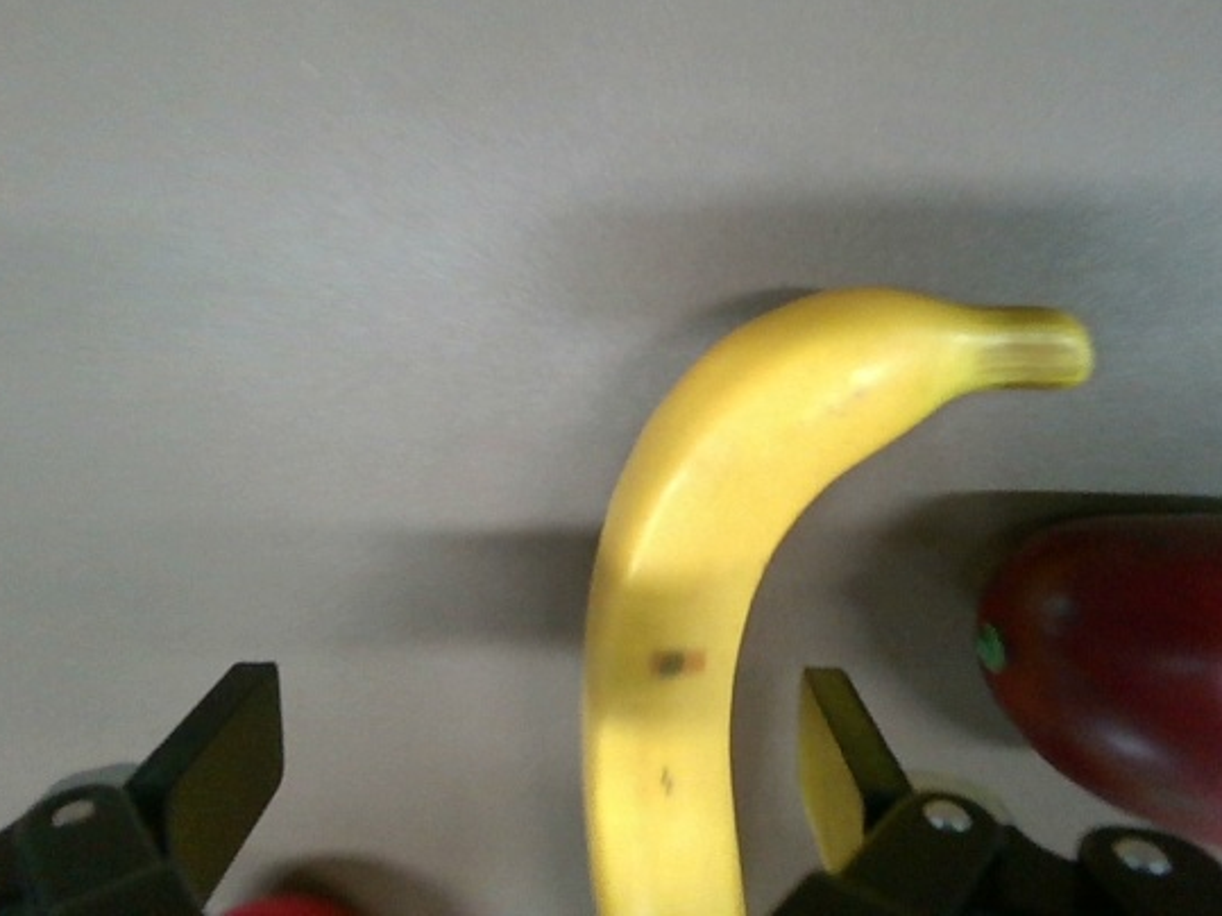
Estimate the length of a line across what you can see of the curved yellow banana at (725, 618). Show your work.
True size ≈ 13.8 cm
Edges: (589, 831), (932, 299)
Size in the image = √((932 - 589)² + (831 - 299)²) = 633 px
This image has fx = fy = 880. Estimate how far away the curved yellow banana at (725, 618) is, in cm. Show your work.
Distance from the camera = focal length · true size / size in the image = 880 · 13.8 / 633 = 19.2 cm
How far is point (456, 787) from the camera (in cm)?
23.4
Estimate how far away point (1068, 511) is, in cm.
20.6
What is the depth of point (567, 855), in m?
0.233
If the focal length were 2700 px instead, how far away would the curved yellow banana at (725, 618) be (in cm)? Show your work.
Distance from the camera = focal length · true size / size in the image = 2700 · 13.8 / 633 = 58.9 cm
